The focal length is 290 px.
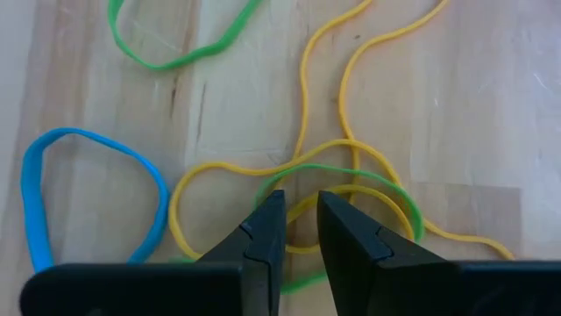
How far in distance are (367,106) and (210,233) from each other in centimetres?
8.0

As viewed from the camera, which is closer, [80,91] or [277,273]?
[277,273]

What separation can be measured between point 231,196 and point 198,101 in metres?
0.041

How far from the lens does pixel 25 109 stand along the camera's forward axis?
118mm

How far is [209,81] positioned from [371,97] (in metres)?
0.067

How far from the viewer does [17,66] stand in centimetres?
12.0

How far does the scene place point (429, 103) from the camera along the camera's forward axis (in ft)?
0.381

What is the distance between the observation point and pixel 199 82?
0.118 m

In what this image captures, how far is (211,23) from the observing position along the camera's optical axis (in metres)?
0.121

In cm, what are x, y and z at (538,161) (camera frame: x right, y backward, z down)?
(10.3, -11.3, 0.2)

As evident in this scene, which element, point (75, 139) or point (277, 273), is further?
point (75, 139)

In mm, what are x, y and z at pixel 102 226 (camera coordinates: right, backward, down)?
(-70, -112, 27)

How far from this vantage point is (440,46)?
0.390ft

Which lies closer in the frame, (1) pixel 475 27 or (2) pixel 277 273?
(2) pixel 277 273

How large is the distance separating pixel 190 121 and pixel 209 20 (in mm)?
44

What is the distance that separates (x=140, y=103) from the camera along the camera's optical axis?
4.62 inches

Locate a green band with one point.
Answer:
(386, 193)

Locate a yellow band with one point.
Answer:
(302,206)

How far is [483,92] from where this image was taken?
11.6cm
